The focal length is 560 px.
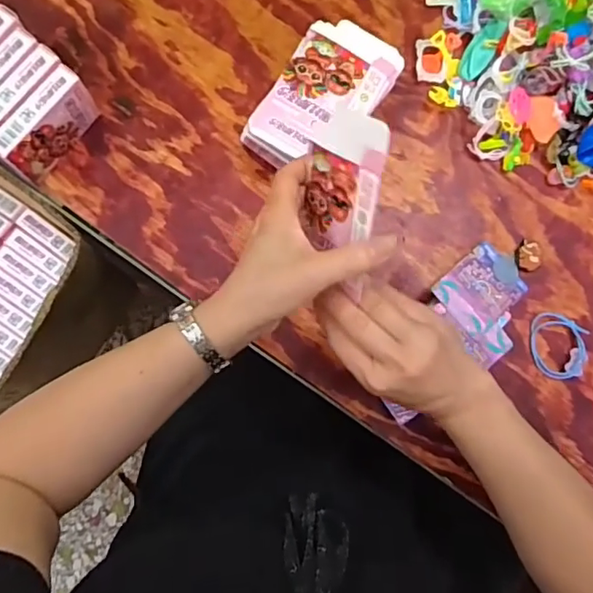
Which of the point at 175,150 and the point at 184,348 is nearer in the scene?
the point at 184,348

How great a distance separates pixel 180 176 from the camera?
53.1 cm

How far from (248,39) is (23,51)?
207 mm

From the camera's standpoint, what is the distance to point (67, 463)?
37.8 cm

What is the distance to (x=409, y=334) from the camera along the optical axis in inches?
15.22

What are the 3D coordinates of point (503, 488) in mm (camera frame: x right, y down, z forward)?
(153, 142, 412)

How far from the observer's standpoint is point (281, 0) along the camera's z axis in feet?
1.861

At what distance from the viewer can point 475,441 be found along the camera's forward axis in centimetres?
42.1

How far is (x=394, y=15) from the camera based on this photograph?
0.575 m

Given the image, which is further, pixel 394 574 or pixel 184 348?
pixel 394 574

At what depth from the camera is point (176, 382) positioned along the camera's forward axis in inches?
15.40

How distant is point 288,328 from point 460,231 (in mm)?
189

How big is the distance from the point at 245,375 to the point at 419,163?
0.279m

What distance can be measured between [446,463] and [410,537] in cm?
8.0

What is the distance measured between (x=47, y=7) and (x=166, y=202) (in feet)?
0.761

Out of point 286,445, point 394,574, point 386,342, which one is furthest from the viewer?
point 286,445

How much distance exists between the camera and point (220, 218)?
1.732 feet

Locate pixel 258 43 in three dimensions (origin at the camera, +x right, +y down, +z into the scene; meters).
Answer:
(-0.038, -0.252, 0.556)

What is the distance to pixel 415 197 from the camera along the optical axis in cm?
54.1

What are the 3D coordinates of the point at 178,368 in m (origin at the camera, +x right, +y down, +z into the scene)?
(-0.082, 0.050, 0.388)

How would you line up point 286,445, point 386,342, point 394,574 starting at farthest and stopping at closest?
point 286,445 > point 394,574 > point 386,342

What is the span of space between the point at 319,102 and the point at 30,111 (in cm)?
24.7
